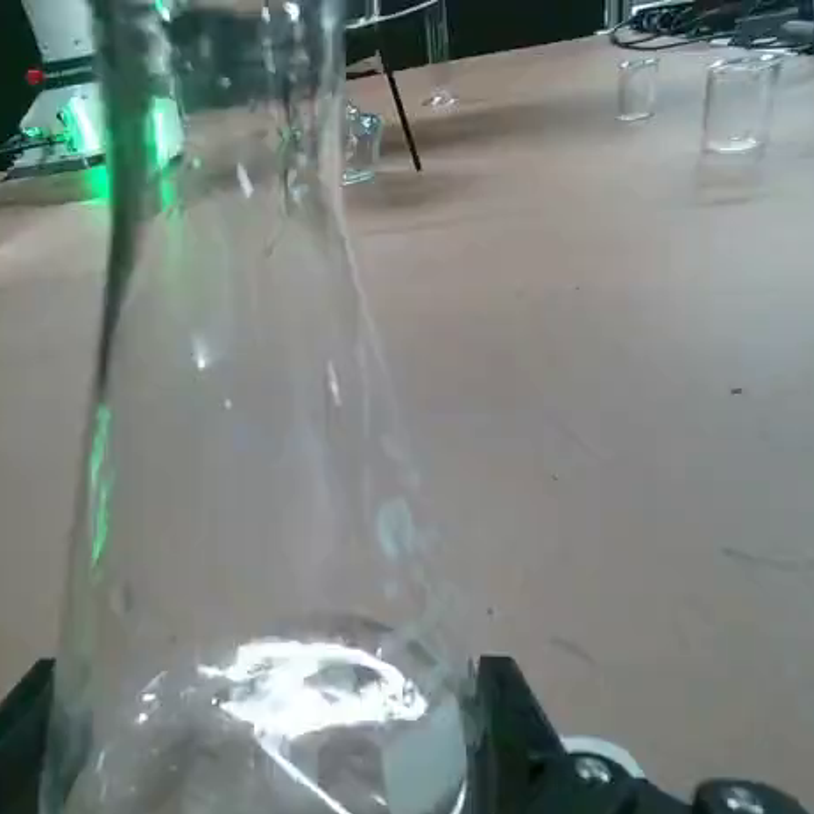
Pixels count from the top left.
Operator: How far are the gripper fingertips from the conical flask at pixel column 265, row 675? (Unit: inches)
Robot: 0.2 inches
